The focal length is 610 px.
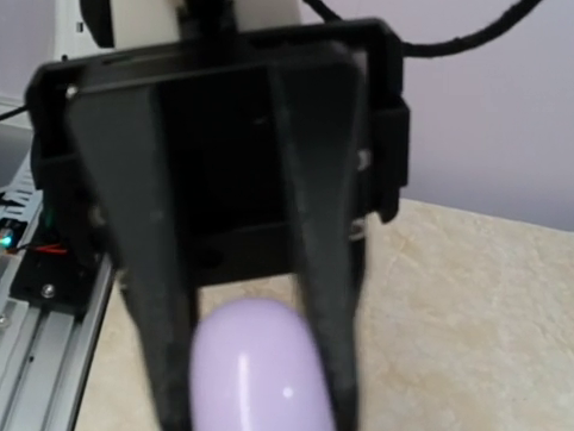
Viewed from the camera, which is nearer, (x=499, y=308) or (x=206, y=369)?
(x=206, y=369)

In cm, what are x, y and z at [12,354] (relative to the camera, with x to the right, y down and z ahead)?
(-21.7, 11.2, 45.0)

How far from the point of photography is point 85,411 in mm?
433

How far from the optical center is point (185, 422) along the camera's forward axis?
99 mm

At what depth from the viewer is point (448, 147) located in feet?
2.586

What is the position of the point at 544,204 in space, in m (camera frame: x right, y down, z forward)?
(0.378, -0.015, 0.854)

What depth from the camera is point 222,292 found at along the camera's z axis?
1.855ft

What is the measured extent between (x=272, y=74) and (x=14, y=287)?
1.403 feet

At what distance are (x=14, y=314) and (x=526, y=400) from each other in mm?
471

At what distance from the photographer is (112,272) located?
1.799ft

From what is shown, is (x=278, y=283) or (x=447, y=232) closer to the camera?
(x=278, y=283)

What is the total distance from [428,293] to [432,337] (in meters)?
0.062

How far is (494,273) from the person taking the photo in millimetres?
694

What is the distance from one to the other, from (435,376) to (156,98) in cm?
47.6

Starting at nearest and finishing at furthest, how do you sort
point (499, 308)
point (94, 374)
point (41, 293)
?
1. point (94, 374)
2. point (41, 293)
3. point (499, 308)

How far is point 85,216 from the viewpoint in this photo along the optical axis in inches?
6.23

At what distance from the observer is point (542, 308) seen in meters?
0.664

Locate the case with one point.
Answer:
(264,395)
